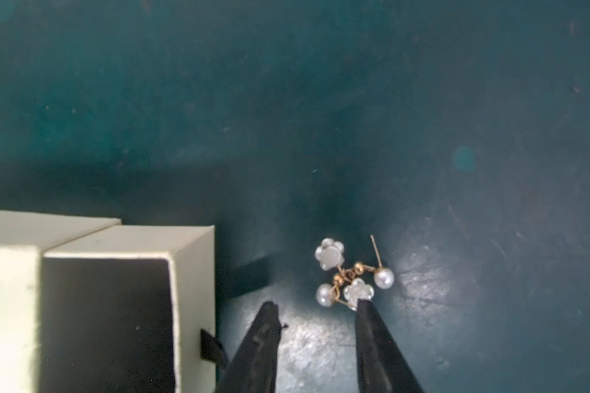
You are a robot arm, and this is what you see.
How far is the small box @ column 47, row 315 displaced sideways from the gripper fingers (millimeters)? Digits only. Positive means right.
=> -82
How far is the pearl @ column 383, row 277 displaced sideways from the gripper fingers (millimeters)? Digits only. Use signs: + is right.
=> 31
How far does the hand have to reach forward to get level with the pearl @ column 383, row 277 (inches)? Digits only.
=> 1.0
